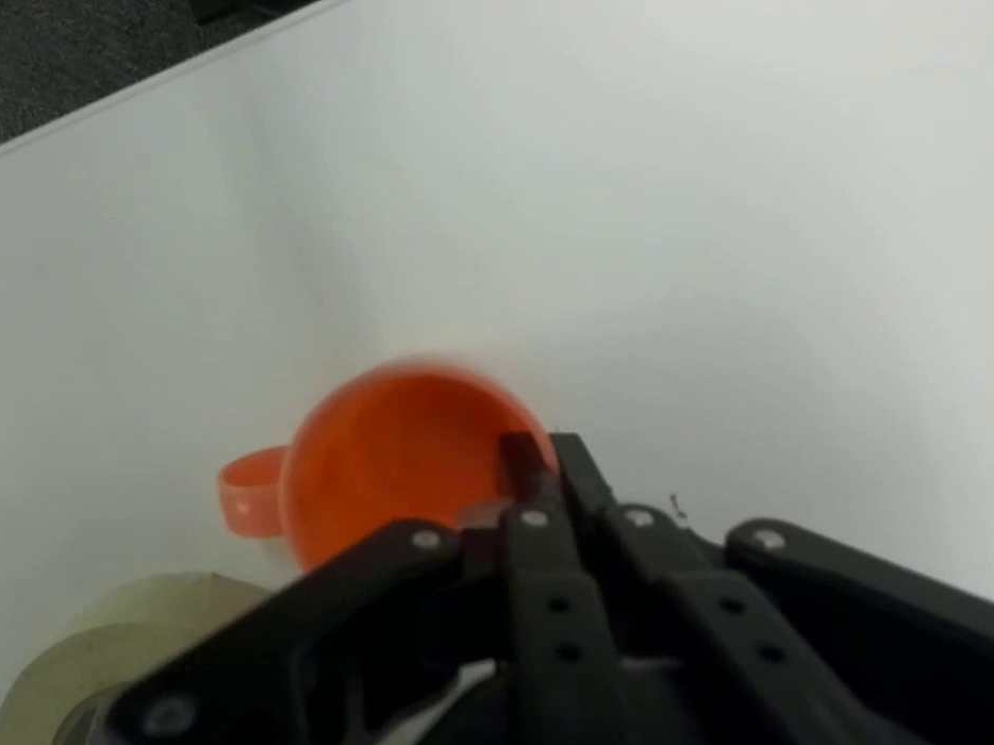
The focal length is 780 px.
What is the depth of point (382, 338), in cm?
19.1
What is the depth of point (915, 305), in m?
0.167
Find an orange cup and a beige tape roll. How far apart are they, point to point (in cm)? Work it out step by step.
Orange cup: pixel (390, 457), depth ≈ 18.8 cm
Beige tape roll: pixel (81, 660), depth ≈ 20.3 cm
Difference across the image ≈ 9.7 cm
Depth difference = 20.3 - 18.8 = 1.5 cm
Distance = sqrt(difference across the image^2 + depth difference^2) = sqrt(9.7^2 + 1.5^2) = 9.8 cm
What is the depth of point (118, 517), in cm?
21.8
